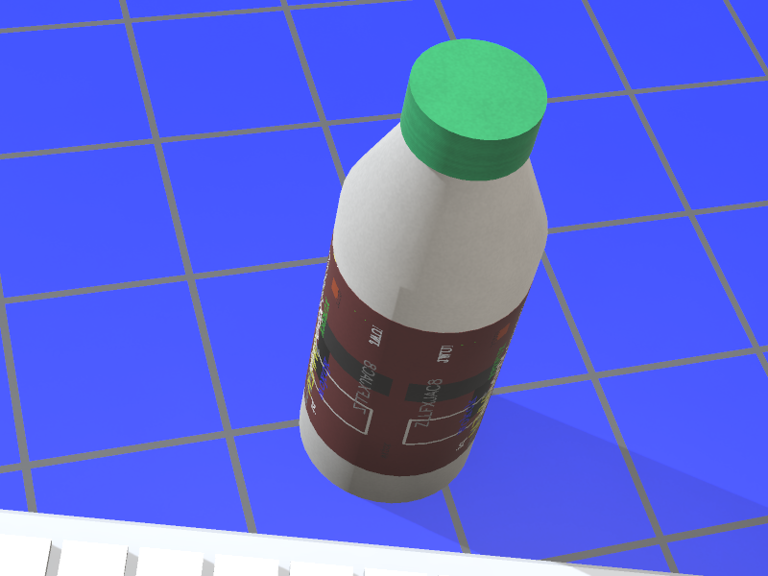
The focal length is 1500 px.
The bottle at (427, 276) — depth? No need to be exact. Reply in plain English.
Estimated at 335 mm.
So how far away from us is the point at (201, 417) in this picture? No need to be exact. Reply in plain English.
421 mm.
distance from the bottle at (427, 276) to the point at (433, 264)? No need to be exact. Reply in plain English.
Estimated: 3 mm.
